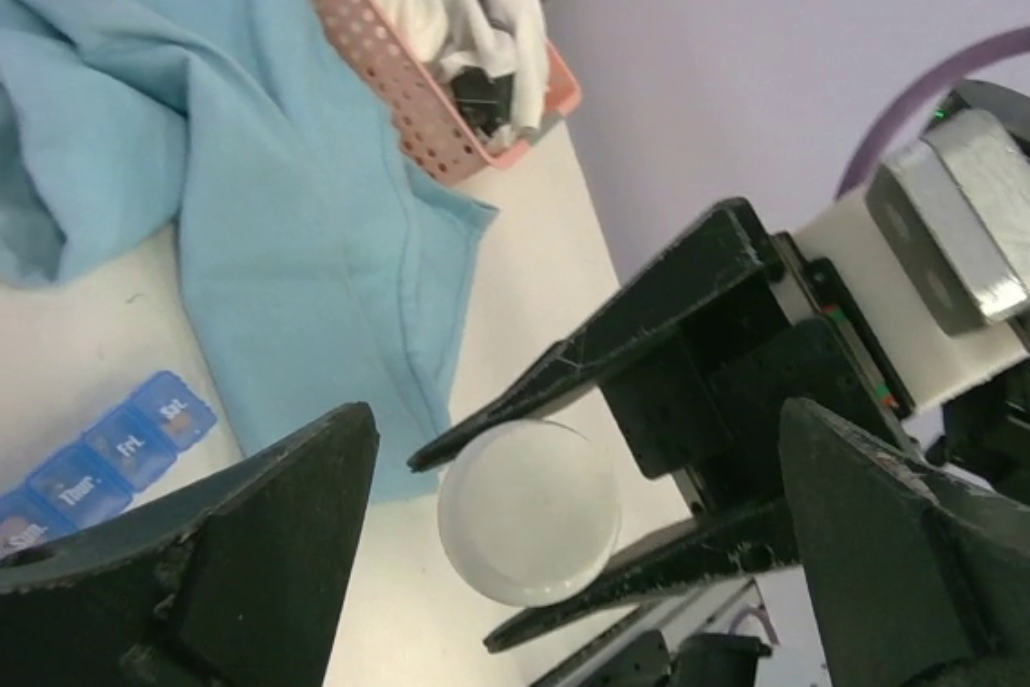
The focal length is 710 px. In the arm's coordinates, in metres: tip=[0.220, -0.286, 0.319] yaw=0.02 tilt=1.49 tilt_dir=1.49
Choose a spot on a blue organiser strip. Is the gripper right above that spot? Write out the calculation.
Blue organiser strip: at (91, 479)
Where the gripper would land: (453, 461)
Offset right in the image ≈ -0.011 m
Offset up in the image ≈ 0.051 m, ignoring height (the point only appears below the landing spot because of the viewpoint)
Image right, in the arm's axes = (cos(yaw), sin(yaw)) = (cos(0.02), sin(0.02)) = (1.000, 0.020)
Image up, in the arm's axes = (-sin(yaw), cos(yaw)) = (-0.020, 1.000)
Move = offset right · image right + offset up · image up = -0.011 · (1.000, 0.020) + 0.051 · (-0.020, 1.000) = (-0.012, 0.051) m
New position = tip + move = (0.220, -0.286) + (-0.012, 0.051) = (0.208, -0.235) m
Distance to move = √((-0.012)² + 0.051²) = 0.052 m
Lined up (within 0.02 m)? 0.052 ≥ 0.02, so no
